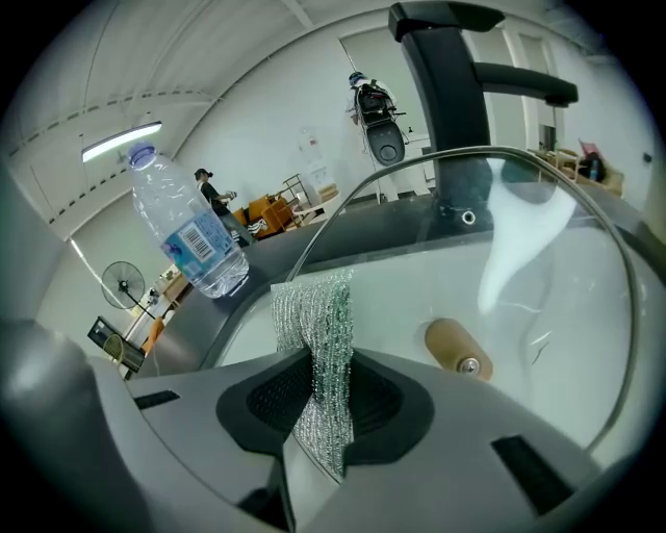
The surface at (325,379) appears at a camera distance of 85 mm.
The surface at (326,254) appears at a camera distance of 150 mm.
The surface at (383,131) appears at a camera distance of 1173 mm.
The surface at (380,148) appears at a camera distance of 1282 mm.
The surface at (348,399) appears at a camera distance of 84 mm.
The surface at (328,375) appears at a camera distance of 85 mm.
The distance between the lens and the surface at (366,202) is 2309 mm.
